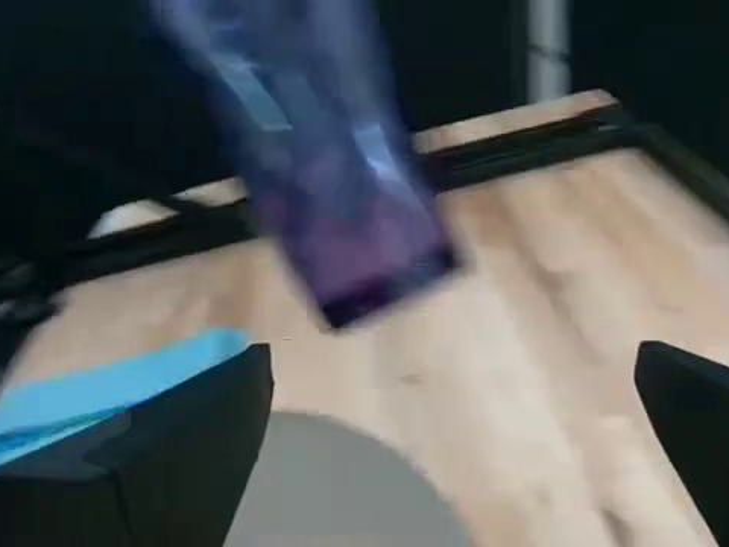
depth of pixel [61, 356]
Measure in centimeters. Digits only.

54.1

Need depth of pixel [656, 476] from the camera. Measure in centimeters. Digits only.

29.2

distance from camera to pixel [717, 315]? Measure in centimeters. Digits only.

36.9

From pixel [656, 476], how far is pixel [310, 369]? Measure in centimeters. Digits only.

27.4

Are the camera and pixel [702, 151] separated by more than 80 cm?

Yes

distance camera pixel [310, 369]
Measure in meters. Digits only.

0.435

